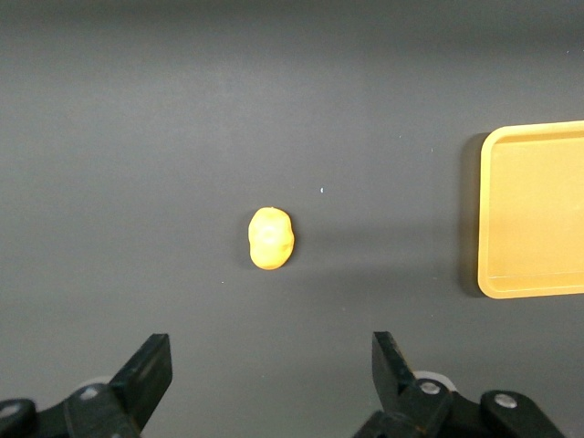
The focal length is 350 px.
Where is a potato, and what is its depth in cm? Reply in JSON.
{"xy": [272, 238], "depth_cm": 51.5}
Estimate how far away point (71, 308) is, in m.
0.592
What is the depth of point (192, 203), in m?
0.557
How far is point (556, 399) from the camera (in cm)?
62.3
